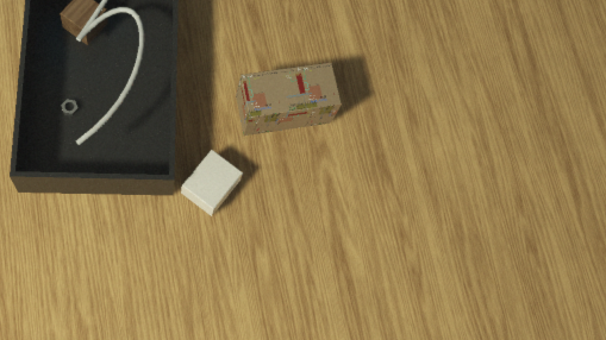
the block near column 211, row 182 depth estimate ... 111.0 cm.
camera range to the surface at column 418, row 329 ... 113.9 cm.
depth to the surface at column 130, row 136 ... 114.6 cm.
